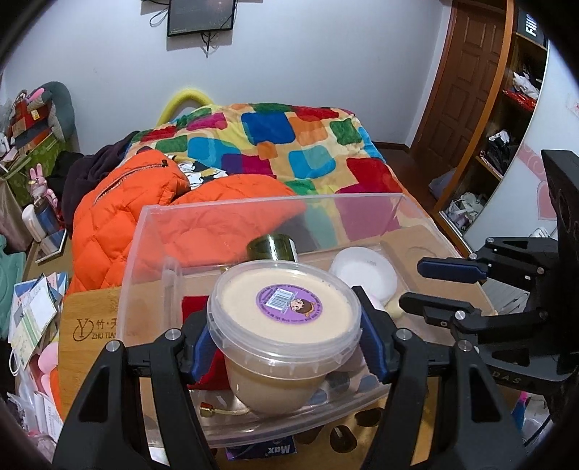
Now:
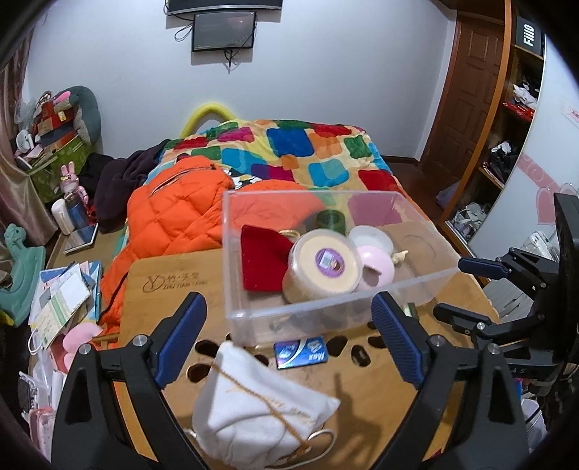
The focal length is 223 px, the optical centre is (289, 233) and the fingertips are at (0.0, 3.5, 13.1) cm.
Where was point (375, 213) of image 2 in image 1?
[373, 220]
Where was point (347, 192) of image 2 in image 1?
[330, 194]
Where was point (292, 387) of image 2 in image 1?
out of view
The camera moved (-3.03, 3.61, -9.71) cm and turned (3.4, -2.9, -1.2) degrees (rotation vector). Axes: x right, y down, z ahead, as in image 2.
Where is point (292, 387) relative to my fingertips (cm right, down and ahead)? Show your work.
Match in image 1: out of view, so can't triangulate
Depth by eye ≈ 14.4 cm
Right of the camera ≈ 0.2 cm
Down from the camera ≈ 12.1 cm
From the fingertips = (right, down, depth) - fingertips = (0.2, 12.1, 14.4) - (0.0, 3.5, 13.1) = (0.2, 8.6, 1.3) cm
Between the fingers? no
